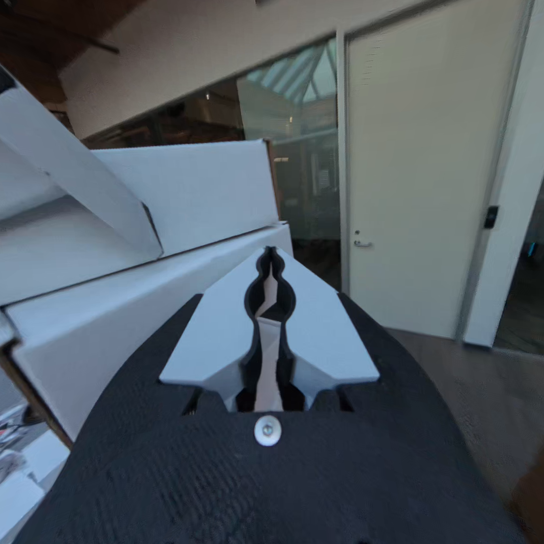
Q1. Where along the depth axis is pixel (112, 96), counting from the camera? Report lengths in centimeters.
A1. Its depth is about 271.8 centimeters.

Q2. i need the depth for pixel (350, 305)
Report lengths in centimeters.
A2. Roughly 9.0 centimeters from the viewpoint.

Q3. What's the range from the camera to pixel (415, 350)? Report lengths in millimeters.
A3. Approximately 1980 millimeters.

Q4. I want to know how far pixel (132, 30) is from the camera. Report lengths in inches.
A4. Depth: 87.9 inches.

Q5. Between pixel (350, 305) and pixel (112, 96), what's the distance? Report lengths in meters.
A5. Just about 3.884 meters.

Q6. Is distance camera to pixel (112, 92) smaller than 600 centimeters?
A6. yes

